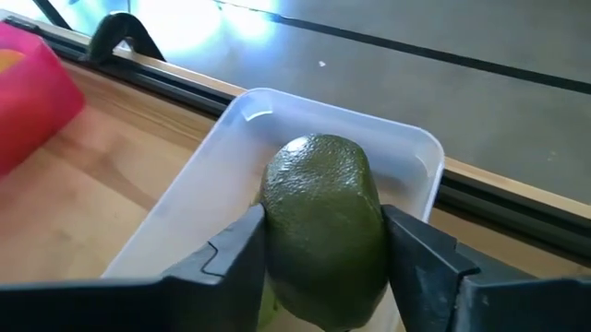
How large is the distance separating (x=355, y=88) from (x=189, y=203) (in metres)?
1.069

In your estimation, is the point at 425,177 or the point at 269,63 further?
the point at 269,63

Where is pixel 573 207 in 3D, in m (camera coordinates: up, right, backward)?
(-0.023, 0.163, -0.177)

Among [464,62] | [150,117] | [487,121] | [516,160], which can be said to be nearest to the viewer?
[150,117]

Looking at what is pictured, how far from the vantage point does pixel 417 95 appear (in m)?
1.103

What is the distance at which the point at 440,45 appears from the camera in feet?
4.132

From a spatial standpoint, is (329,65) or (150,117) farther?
(329,65)

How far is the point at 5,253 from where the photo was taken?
219mm

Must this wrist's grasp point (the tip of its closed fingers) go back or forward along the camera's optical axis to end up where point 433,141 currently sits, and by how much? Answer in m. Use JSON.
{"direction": "forward", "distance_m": 0.046}

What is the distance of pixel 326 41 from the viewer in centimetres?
132.6

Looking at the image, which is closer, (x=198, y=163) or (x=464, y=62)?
(x=198, y=163)

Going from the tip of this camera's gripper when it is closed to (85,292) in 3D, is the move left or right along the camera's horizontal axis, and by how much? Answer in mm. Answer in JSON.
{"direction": "left", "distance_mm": 35}

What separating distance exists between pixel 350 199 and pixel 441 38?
1.442m

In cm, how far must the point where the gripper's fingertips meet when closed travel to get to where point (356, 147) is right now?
2.8

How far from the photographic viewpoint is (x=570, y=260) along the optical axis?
17.8cm

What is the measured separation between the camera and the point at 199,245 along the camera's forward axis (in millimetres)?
192

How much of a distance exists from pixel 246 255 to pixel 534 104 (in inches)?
50.39

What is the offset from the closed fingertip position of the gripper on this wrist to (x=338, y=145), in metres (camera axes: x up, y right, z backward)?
(0.027, 0.003, -0.001)

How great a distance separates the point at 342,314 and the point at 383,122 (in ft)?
0.346

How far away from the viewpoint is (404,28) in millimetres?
1349

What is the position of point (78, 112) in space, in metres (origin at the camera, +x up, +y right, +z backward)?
(0.054, -0.220, -0.295)

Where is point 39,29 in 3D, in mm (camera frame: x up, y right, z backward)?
(165, -312, -357)

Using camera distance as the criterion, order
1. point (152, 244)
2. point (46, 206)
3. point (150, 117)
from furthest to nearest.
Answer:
point (150, 117), point (46, 206), point (152, 244)

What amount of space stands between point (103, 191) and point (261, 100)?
0.153m

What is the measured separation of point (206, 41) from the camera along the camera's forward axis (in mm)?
1427

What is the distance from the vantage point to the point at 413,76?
3.804ft

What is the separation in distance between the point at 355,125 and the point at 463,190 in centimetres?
8.5
